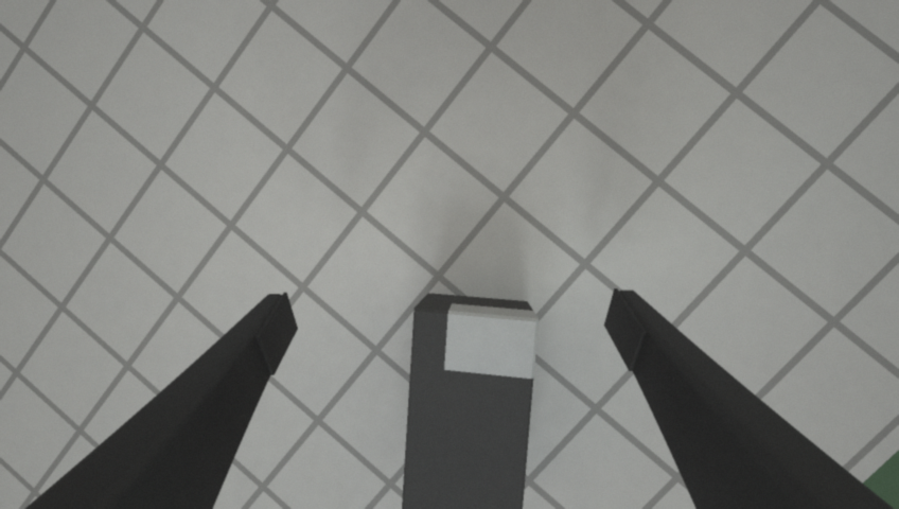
At what distance from the camera does the box at (469,403) appear? Round it.
Maybe 10 centimetres.
At what distance from the camera does the surface at (803,6) appear? Round it.
Maybe 11 centimetres.
At what distance from the camera does the surface at (420,227) appear? Round it.
Maybe 13 centimetres.
